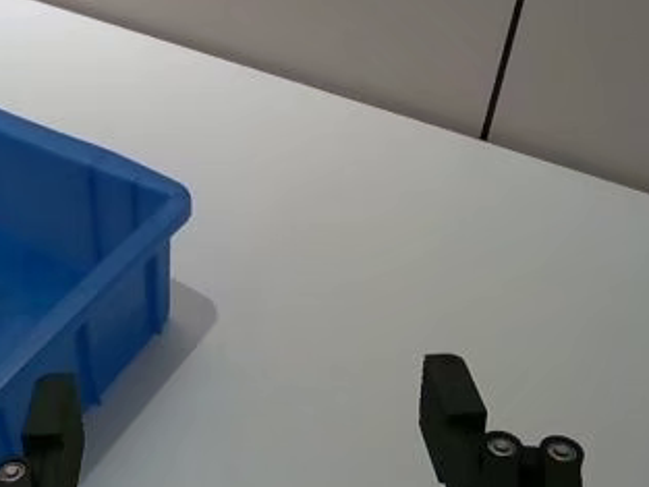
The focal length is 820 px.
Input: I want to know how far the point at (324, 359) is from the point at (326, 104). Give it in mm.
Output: The vector from the point at (324, 359) to the point at (326, 104) has a length of 216 mm.
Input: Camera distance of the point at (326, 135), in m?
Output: From where the picture was taken, the point at (326, 135) is about 0.518 m away.
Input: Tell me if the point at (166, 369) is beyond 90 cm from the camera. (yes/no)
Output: no
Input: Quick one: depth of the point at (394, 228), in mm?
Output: In this image, the depth of the point at (394, 228) is roughly 459 mm.
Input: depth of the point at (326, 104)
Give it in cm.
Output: The camera is separated from the point at (326, 104) by 54.3 cm.
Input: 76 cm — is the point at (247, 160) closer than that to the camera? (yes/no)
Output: yes
